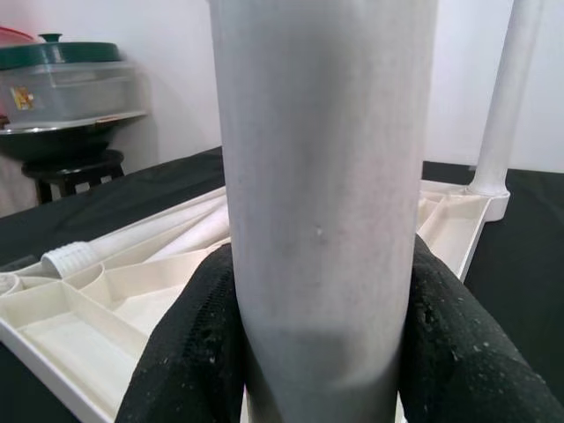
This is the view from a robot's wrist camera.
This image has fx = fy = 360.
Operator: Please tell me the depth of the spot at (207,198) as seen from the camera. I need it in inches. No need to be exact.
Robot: Its depth is about 19 in.
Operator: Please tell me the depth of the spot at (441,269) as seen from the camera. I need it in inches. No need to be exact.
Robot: Its depth is about 3 in.
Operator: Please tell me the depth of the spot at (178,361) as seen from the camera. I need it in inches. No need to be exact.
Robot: Its depth is about 2 in.
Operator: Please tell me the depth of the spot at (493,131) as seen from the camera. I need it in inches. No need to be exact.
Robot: Its depth is about 18 in.
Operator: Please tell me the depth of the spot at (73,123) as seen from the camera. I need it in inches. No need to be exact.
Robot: Its depth is about 35 in.
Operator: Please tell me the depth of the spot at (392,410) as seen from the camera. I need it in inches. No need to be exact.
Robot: Its depth is about 3 in.
